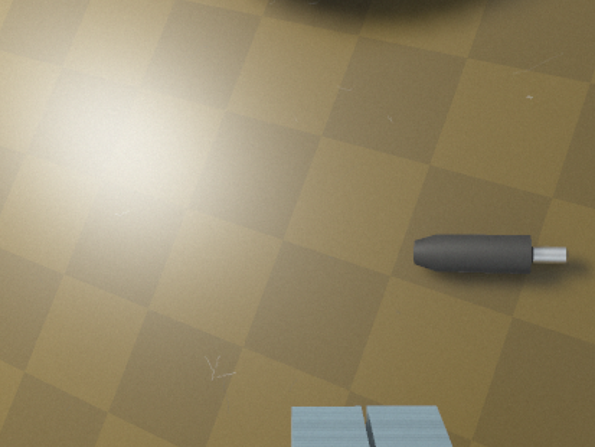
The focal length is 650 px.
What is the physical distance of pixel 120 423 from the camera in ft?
0.772

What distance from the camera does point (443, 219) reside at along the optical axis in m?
0.222

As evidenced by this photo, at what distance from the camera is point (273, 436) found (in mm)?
220

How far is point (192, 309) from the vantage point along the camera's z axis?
0.238 m

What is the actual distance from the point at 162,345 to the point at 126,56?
122 millimetres

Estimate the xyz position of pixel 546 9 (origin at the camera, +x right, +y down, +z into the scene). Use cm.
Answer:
(8.6, -7.4, 22.9)

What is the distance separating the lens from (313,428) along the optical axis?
9.6cm

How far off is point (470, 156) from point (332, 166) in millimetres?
48

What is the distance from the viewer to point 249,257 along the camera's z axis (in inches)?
9.32

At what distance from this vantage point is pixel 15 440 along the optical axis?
0.245m

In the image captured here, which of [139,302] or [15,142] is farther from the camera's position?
[15,142]

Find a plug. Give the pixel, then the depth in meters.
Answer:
(484, 254), 0.204 meters

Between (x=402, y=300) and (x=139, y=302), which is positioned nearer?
(x=402, y=300)

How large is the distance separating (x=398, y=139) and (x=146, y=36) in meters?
0.117

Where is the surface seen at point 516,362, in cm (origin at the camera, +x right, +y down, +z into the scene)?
(6.9, 4.4, 20.5)

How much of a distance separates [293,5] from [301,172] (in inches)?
2.72

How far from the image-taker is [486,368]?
20.7cm
